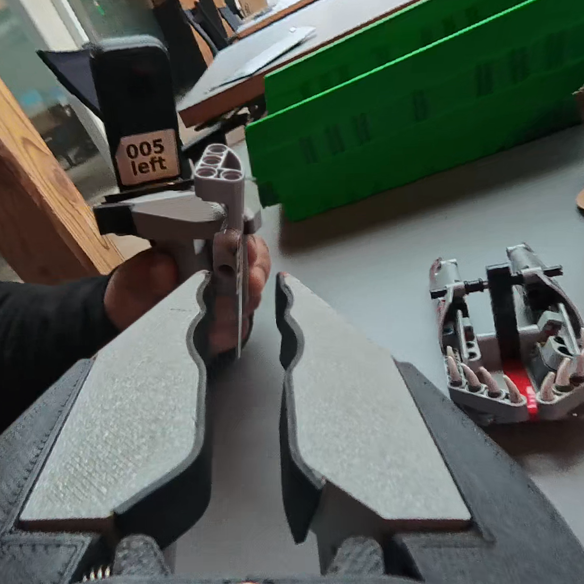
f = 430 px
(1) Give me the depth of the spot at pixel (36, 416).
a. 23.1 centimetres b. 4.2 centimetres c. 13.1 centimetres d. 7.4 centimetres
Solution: d
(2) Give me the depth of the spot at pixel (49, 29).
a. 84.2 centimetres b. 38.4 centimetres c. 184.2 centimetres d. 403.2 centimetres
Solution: d
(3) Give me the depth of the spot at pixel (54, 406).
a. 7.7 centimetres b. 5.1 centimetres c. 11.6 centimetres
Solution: a
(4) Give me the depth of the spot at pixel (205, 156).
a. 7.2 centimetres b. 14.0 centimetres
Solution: b
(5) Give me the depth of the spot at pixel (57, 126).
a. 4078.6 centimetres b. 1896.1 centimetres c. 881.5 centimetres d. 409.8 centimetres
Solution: d
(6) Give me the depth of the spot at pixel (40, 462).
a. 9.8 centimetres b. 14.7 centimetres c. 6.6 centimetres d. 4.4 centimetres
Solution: c
